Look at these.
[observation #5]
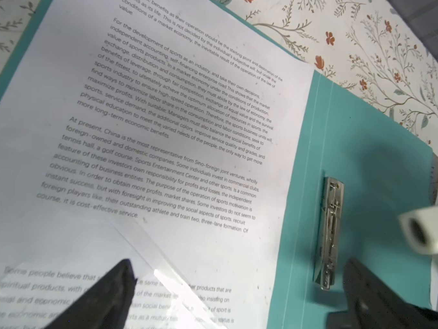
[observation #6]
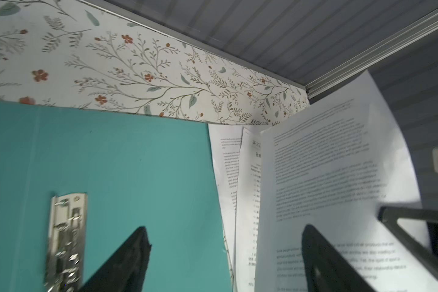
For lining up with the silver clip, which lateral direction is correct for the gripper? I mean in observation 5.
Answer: Right
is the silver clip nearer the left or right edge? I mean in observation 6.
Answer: Left
